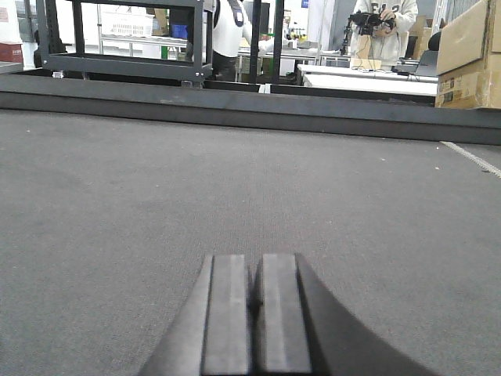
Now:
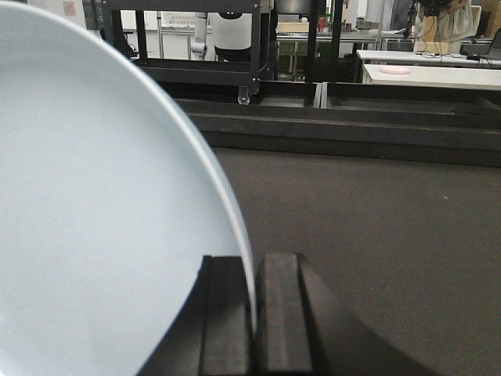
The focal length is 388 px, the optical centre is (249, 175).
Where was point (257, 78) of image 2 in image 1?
[200, 73]
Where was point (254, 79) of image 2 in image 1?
[198, 73]
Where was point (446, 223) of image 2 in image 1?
[385, 177]
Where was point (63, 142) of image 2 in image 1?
out of view
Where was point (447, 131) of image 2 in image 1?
[383, 105]
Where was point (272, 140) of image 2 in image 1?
[215, 113]
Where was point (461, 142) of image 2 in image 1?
[396, 115]
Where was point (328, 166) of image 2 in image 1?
[271, 137]
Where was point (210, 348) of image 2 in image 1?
on the gripper
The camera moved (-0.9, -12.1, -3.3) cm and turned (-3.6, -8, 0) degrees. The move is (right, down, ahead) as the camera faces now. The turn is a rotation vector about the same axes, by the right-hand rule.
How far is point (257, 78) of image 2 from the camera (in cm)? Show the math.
Same point in image 1: (200, 73)
Lens distortion: small
Without the rotation = (200, 73) rotated by (3.6, 8, 0) degrees = (254, 47)
Parallax in y = 47 - 78 = -31 px
Pixels from centre = 47 - 175 = -128 px
Depth = (focal length * move down - pixels from centre * move ahead) / parallax = (388 * (-12.1) - (-128) * (-3.3)) / (-31) = (-4694.8 - 422.4) / (-31) = -5117.2 / (-31) = 165.1 cm
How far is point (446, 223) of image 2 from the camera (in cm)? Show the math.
Same point in image 1: (385, 177)
Lens distortion: small
Without the rotation = (385, 177) rotated by (3.6, 8, 0) degrees = (450, 152)
Parallax in y = 152 - 223 = -71 px
Pixels from centre = 152 - 175 = -23 px
Depth = (focal length * move down - pixels from centre * move ahead) / parallax = (388 * (-12.1) - (-23) * (-3.3)) / (-71) = (-4694.8 - 75.9) / (-71) = -4770.7 / (-71) = 67.2 cm
